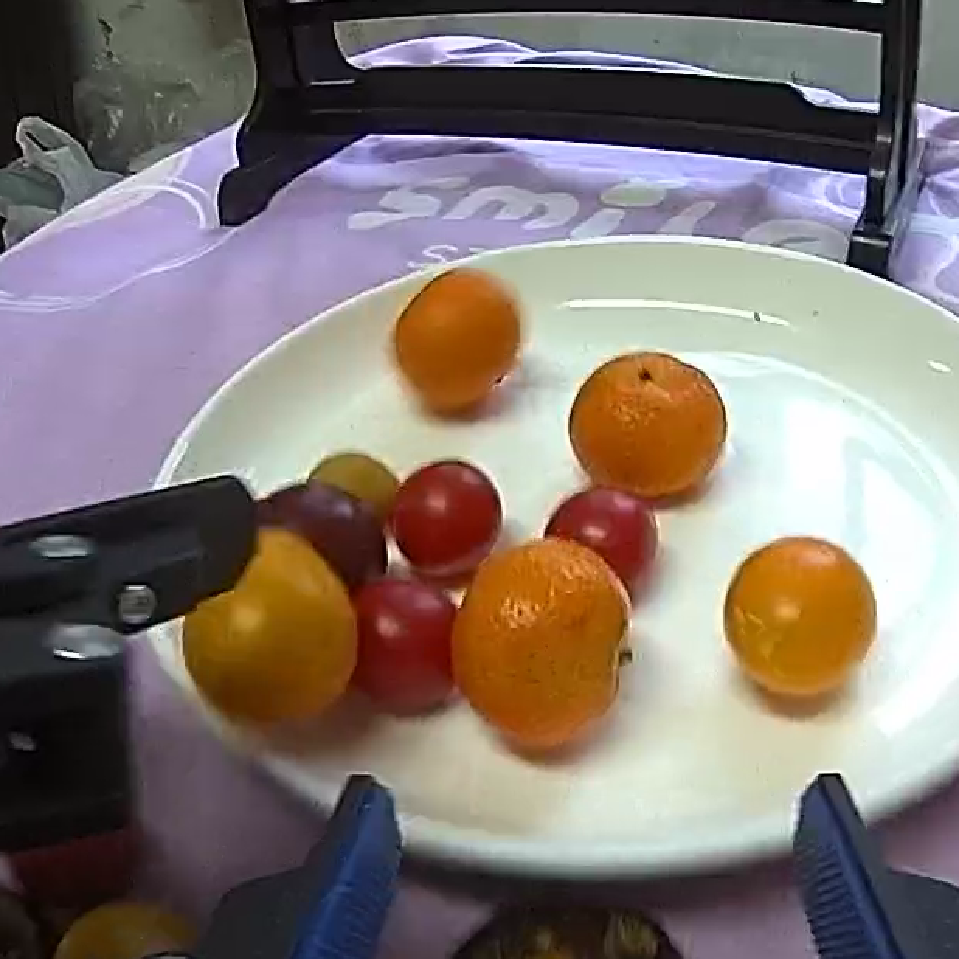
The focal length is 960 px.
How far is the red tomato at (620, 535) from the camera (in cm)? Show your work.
True span ~ 2.6 cm
Opposite edges: (567, 500), (654, 558)
Span in pixels = sqrt((654 - 567)**2 + (558 - 500)**2) = 105 px
Distance from the camera = focal length * true span / span in pixels = 960 * 2.6 / 105 = 23.8 cm
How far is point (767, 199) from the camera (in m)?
0.429
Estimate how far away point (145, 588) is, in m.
0.115
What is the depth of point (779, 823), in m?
0.163
